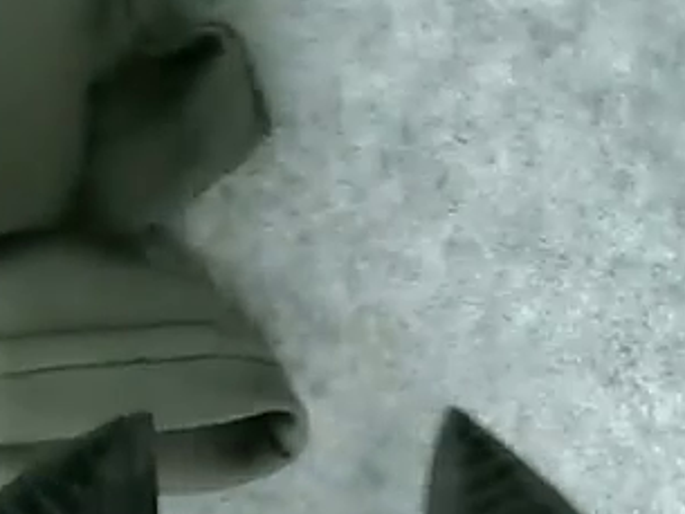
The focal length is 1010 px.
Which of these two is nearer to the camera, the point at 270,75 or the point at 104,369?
the point at 104,369

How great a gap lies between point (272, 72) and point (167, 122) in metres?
0.025

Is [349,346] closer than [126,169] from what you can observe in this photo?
No

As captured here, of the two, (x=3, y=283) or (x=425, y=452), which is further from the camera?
(x=425, y=452)

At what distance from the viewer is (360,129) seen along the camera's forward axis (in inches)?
7.58

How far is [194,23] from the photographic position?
0.188 m

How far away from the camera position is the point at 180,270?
19.4 cm

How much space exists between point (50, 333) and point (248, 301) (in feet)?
0.161

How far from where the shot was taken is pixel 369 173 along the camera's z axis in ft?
0.637

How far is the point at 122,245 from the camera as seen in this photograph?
179mm

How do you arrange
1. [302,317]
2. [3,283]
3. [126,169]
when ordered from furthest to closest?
[302,317]
[126,169]
[3,283]

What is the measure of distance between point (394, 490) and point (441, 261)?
4.8 centimetres

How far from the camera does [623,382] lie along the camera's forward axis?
204 millimetres

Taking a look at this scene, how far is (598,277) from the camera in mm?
200

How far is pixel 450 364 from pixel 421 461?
2.1 cm

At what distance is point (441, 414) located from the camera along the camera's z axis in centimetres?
20.4

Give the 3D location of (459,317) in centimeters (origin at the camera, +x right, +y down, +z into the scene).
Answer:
(2.2, 1.2, 20.0)

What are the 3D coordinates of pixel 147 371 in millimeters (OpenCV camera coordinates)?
(-32, 19, 164)

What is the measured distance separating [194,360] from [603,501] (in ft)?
0.303

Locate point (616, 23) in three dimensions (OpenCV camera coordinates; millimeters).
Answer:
(49, -42, 191)

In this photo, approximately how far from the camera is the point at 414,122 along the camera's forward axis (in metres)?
0.193

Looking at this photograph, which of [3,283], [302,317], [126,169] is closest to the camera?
[3,283]

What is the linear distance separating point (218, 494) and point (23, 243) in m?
0.074
